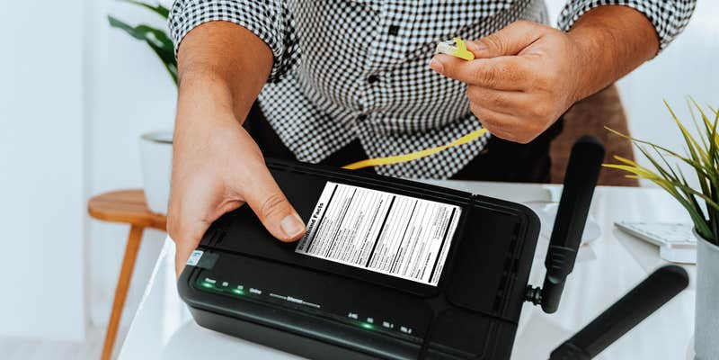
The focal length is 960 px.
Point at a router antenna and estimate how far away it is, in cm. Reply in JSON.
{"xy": [570, 221], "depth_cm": 67.0}
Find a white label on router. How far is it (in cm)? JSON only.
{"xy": [381, 232], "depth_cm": 70.4}
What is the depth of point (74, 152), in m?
1.83
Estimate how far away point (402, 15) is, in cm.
96.9
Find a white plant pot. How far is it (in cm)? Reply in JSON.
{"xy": [156, 168], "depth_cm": 159.6}
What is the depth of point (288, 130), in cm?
111.9
